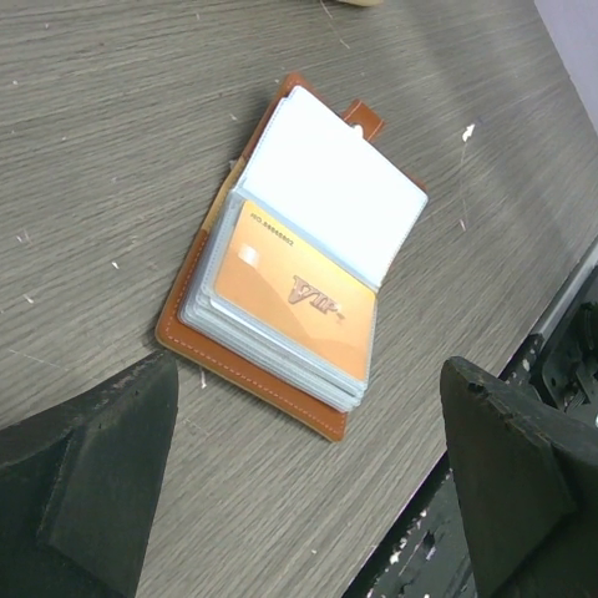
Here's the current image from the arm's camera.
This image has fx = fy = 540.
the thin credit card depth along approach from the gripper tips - 3.1 inches.
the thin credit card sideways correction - 0.5 inches to the left.
